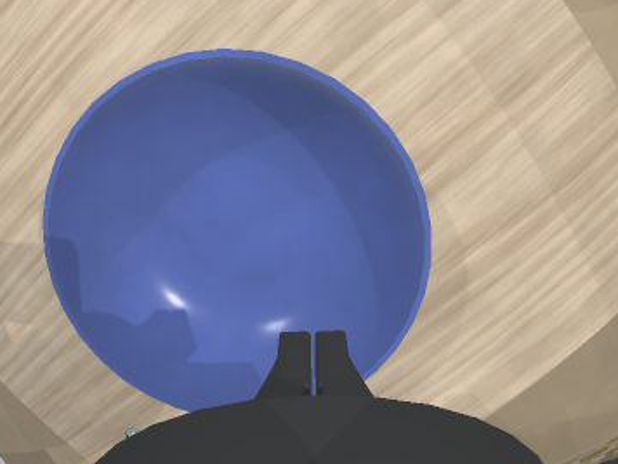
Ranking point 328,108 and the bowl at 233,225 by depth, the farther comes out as the bowl at 233,225.
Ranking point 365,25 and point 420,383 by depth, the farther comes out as point 420,383.
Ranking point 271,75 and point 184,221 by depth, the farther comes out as point 184,221.
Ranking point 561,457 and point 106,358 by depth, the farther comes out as point 561,457.
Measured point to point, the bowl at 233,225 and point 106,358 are 0.089 meters apart.
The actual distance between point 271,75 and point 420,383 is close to 0.193 meters.
